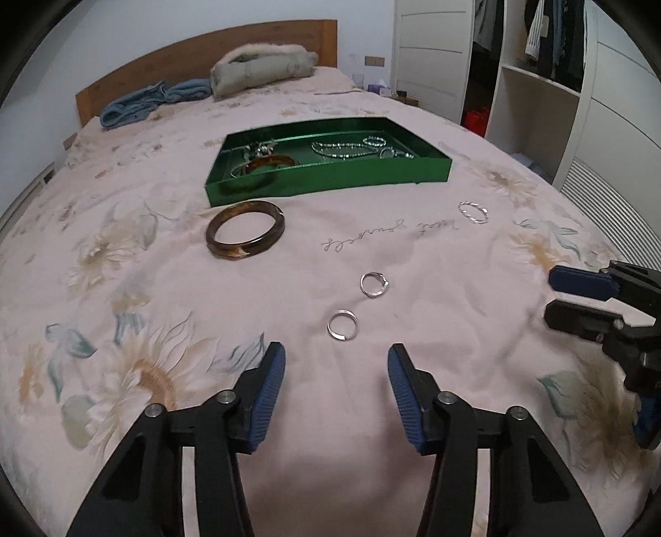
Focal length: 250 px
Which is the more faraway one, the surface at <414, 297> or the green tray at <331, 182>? green tray at <331, 182>
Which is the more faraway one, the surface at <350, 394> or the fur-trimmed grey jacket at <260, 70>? fur-trimmed grey jacket at <260, 70>
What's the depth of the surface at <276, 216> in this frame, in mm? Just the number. 225
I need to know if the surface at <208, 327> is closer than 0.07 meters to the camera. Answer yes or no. no
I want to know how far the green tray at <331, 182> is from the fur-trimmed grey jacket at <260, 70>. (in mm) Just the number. 1115
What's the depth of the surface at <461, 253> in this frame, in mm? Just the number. 205
